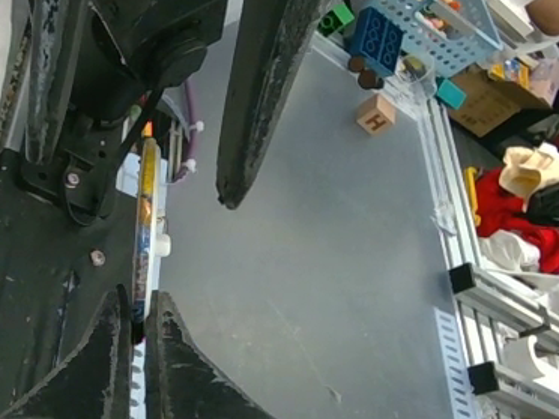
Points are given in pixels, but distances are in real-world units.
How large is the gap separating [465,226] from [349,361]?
341 mm

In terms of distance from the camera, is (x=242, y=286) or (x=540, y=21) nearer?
(x=242, y=286)

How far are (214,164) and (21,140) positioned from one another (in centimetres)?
17.8

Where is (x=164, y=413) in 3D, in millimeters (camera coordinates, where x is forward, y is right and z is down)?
(76, -14, 25)

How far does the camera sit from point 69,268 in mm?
392

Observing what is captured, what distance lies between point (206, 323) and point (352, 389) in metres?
0.152

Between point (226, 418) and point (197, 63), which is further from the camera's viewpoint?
point (197, 63)

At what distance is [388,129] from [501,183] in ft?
1.787

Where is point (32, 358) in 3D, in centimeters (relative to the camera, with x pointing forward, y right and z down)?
(34.9, -14.0, 8.5)

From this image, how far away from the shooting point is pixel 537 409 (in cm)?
71.4

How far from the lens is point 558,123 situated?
388.0cm

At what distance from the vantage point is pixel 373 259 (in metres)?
0.658

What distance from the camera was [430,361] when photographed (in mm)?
647

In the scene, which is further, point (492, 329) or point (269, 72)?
point (492, 329)

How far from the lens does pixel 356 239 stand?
653 millimetres

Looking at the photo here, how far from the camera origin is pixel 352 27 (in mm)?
840

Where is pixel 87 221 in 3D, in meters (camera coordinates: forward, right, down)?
(0.416, -0.127, 0.008)

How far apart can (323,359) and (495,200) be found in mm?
814

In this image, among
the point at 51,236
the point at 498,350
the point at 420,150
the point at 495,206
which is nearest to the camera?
the point at 51,236

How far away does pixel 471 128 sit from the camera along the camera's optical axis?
339.5cm

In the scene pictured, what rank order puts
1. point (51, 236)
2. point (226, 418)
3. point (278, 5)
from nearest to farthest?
point (226, 418) < point (278, 5) < point (51, 236)

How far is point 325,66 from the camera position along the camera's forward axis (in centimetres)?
77.5

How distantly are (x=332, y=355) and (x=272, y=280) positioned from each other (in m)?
0.079
